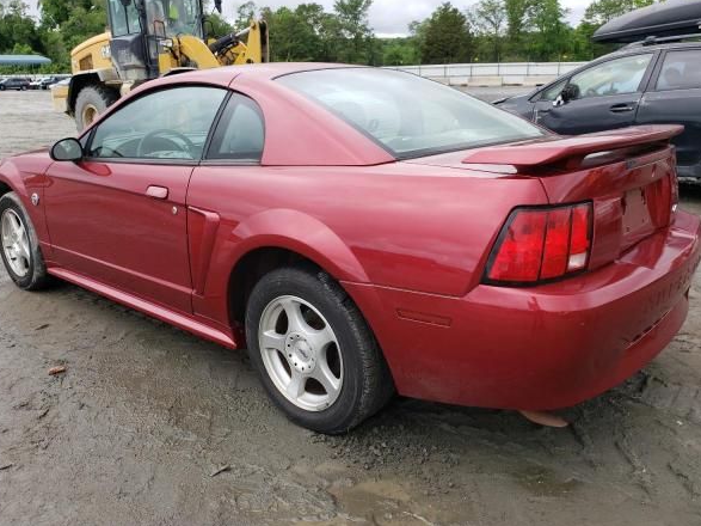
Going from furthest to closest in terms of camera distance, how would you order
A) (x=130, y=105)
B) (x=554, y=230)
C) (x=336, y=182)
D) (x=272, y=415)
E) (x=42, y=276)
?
(x=42, y=276)
(x=130, y=105)
(x=272, y=415)
(x=336, y=182)
(x=554, y=230)

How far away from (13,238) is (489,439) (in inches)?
135

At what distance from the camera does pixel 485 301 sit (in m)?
2.04

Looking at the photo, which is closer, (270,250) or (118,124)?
(270,250)

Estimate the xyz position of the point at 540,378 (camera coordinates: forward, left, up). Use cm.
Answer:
(207, -59, -36)

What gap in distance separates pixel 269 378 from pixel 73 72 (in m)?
13.6

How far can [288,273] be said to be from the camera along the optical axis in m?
2.54

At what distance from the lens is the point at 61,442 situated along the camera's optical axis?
2634mm

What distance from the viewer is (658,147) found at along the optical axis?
253cm

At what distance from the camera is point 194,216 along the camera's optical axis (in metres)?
2.84

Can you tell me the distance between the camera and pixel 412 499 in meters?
2.27

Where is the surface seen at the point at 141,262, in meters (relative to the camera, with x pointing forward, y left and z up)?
(3.22, 1.02, 0.00)

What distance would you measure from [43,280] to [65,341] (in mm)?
831

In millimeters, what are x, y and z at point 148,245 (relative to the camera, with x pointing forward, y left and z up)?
(3128, 954, 82)

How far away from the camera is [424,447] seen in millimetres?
2566

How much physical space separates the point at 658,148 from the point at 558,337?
1006mm

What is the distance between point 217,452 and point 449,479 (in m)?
0.89

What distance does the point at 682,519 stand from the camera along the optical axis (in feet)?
6.94

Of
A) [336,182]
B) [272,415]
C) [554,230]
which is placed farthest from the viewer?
[272,415]

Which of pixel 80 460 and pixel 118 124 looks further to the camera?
pixel 118 124

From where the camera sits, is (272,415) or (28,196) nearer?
(272,415)

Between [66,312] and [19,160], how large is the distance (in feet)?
3.33

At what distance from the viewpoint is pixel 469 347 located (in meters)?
2.11
